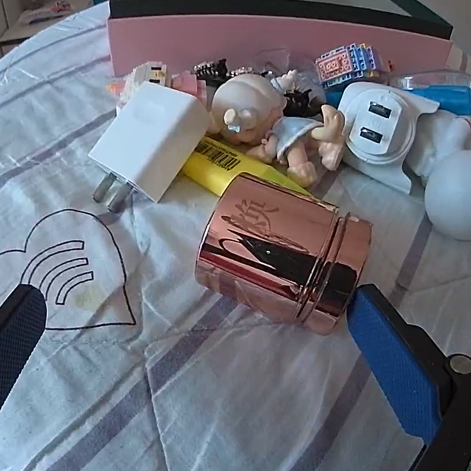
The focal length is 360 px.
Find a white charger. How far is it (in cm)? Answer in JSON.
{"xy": [153, 136], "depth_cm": 16.1}
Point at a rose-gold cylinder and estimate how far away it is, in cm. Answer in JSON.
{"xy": [281, 252], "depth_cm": 10.9}
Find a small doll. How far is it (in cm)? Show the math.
Position in the image: (248, 103)
Edge pixels: (222, 84), (342, 153)
Span in pixels = √((342 − 222)² + (153 − 84)²) = 138 px
Actual span ≈ 7.2 cm
Depth = focal length × actual span / span in pixels = 360 × 7.2 / 138 = 18.8 cm
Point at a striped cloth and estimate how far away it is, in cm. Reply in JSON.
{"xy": [166, 423], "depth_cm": 9.9}
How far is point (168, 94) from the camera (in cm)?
16.9
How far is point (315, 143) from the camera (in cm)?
17.9
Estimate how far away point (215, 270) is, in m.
0.120
